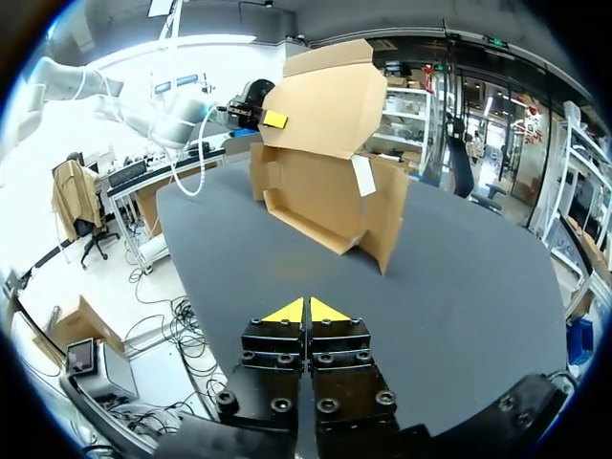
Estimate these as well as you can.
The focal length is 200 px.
I'd like to know the distance between the box at (324,182) and the spot at pixel (418,96). In cm, please. -> 270.0 cm
Camera distance of the box at (324,182), in cm? -> 31.4 cm
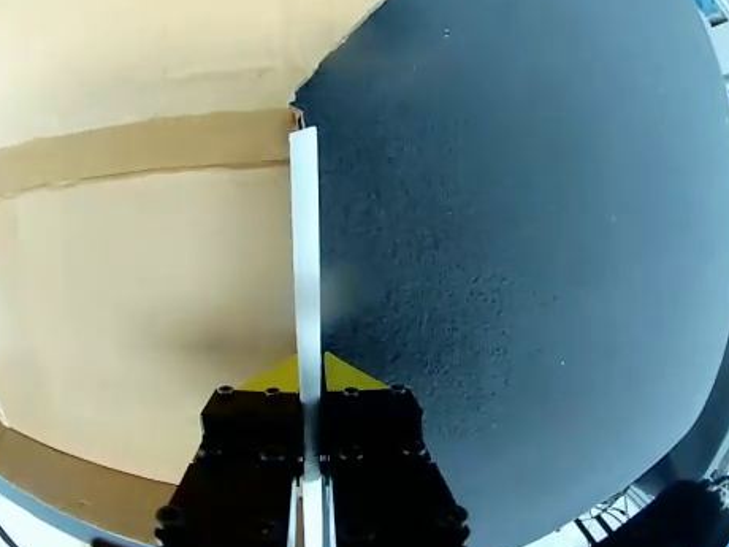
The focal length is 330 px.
I'd like to know the distance between the upright white side wall at (306,222) and the spot at pixel (389,259). In cm, please. -> 4.4 cm
Camera distance of the spot at pixel (257,59), in cm? -> 9.0 cm
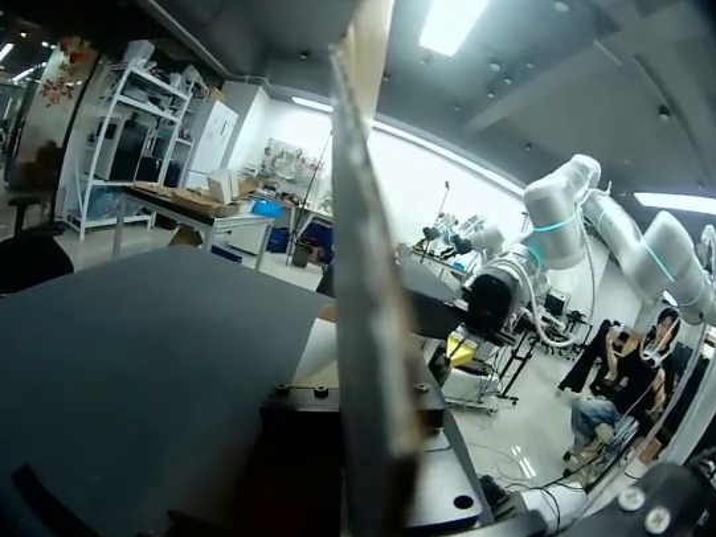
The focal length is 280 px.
I'd like to know the distance between the spot at pixel (539,371) and the spot at pixel (257,212). In cm, please. -> 368.9 cm
Camera distance of the spot at pixel (408,117), in cm? -> 416.9 cm
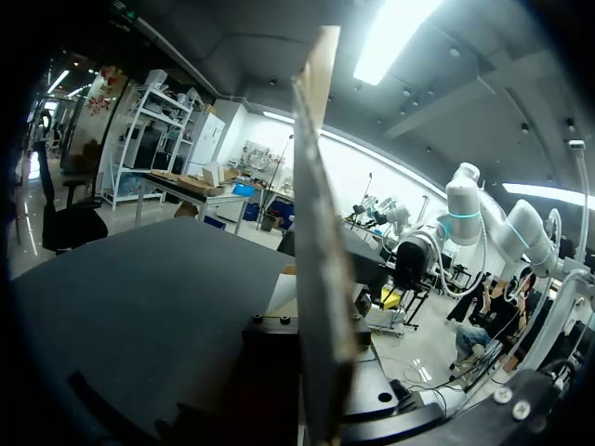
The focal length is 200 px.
I'd like to know the distance between the spot at pixel (396,160) and the spot at pixel (231,104). In cm, please. -> 432.7 cm
Camera distance of the spot at pixel (441,153), in cm? -> 386.1 cm
